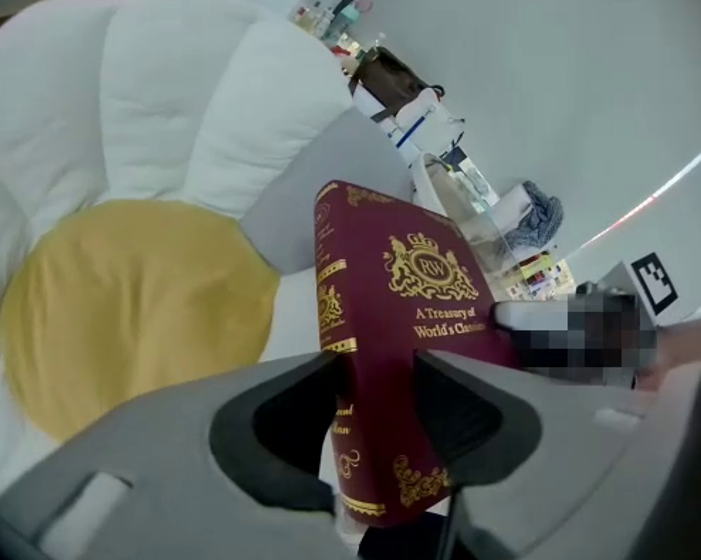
In this image, the depth of the spot at pixel (375,116) is roughly 639mm.
Seen from the camera, the spot at pixel (263,153) lies at a depth of 319mm.
Behind the spot at pixel (234,126), at a greater camera distance, sits the spot at pixel (527,143), by 345mm.
The range from the camera to the spot at pixel (503,170) is 750mm.
The distance of the spot at pixel (500,64) from the spot at pixel (503,170) is about 480mm.
Of the spot at pixel (500,64) and the spot at pixel (209,231), the more distant from the viewpoint is the spot at pixel (500,64).
Between the spot at pixel (234,126) and the spot at pixel (263,153), the distance is 66mm.
The vector from the spot at pixel (375,116) to the spot at pixel (209,231) has a length of 680mm.
